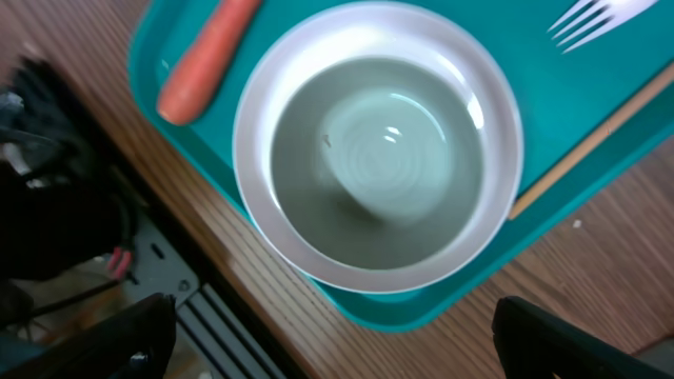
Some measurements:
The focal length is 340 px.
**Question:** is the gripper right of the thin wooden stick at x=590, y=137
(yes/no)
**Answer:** no

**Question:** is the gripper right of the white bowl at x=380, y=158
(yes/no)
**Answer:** no

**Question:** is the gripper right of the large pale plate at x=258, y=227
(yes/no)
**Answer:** yes

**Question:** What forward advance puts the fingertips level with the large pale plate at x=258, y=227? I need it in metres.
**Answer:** The approach depth from the fingertips to the large pale plate at x=258, y=227 is about 0.143 metres.

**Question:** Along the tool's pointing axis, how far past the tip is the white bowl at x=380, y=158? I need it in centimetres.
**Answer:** Along the tool axis, the white bowl at x=380, y=158 sits beyond the tool tip by 15.1 centimetres.

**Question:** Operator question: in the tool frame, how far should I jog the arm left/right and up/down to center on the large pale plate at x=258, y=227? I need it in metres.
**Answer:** To center the large pale plate at x=258, y=227 on the tool axis, the gripper moves 0.056 metres left and 0.059 metres down.

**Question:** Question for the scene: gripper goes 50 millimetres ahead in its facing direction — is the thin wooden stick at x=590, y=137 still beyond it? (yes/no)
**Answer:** yes

